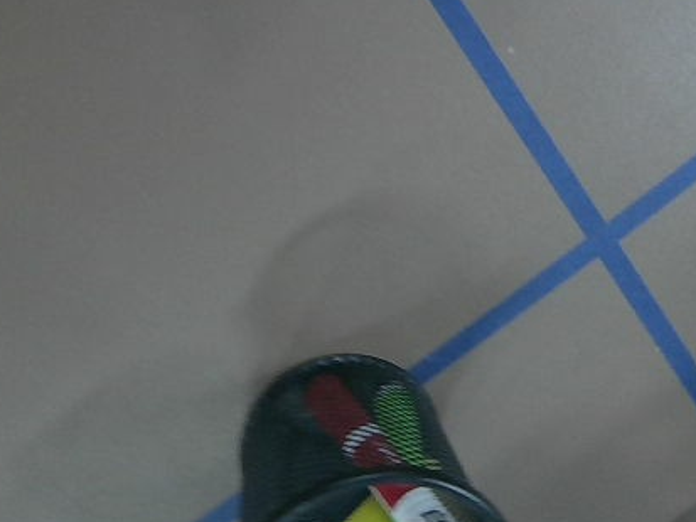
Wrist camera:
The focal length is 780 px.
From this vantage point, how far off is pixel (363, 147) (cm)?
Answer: 29.6 centimeters
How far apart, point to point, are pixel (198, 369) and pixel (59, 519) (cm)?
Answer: 8.2 centimeters
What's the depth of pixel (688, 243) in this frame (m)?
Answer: 0.323 meters
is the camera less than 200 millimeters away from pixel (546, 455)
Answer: no
